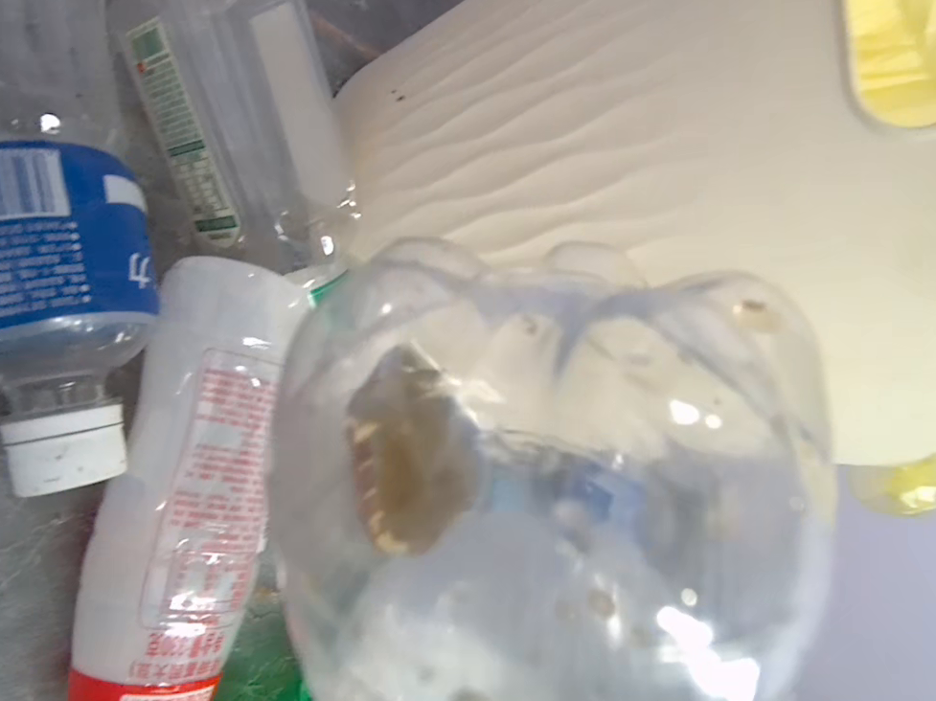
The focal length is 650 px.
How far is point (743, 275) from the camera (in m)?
0.191
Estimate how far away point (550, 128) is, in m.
0.225
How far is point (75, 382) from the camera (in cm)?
19.3
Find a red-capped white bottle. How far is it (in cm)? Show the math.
Location: (177, 535)
Endpoints: (82, 577), (239, 622)
Size in the image = √((239 - 82)² + (622 - 577)²) = 163 px
Physical size ≈ 5.1 cm
Distance from the camera = focal length · physical size / size in the image = 650 · 5.1 / 163 = 20.3 cm
